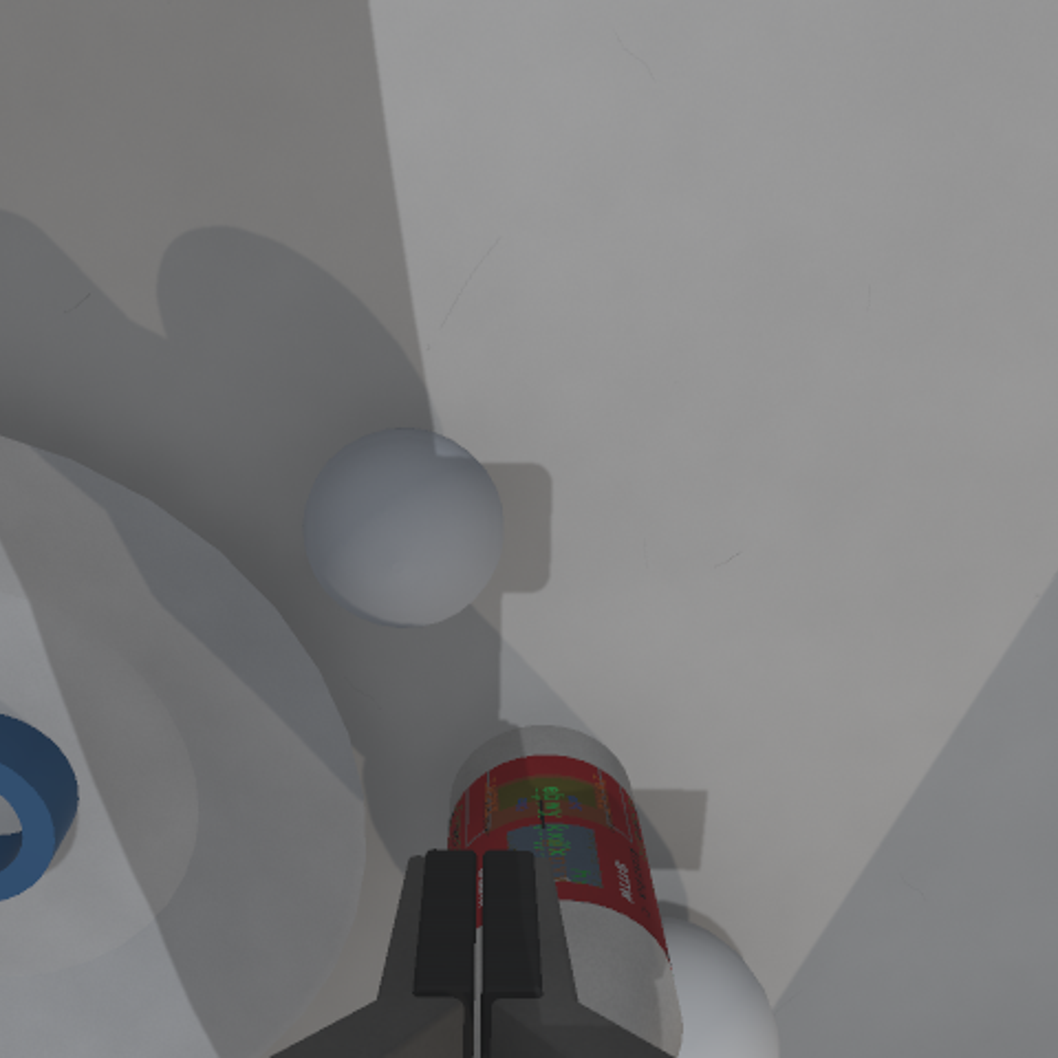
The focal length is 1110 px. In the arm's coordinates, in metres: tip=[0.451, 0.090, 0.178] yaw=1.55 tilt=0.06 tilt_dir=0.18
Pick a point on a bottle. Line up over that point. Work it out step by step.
Bottle: pixel (594, 862)
Where the gripper would land: (478, 559)
Error right in the picture: about 0.027 m
Error up in the picture: about -0.051 m
Picture right, in the arm's axes = (cos(yaw), sin(yaw)) = (cos(1.55), sin(1.55)) = (0.021, 1.000)
Picture up, in the arm's axes = (-sin(yaw), cos(yaw)) = (-1.000, 0.021)
Move = error right * picture right + error up * picture up = 0.027 * (0.021, 1.000) + (-0.051) * (-1.000, 0.021) = (0.052, 0.026) m
New position = tip + move = (0.451, 0.090) + (0.052, 0.026) = (0.503, 0.116) m
Distance to move = sqrt(0.052^2 + 0.026^2) = 0.058 m
Already lined up (within 0.02 m)? 0.058 >= 0.02, so no
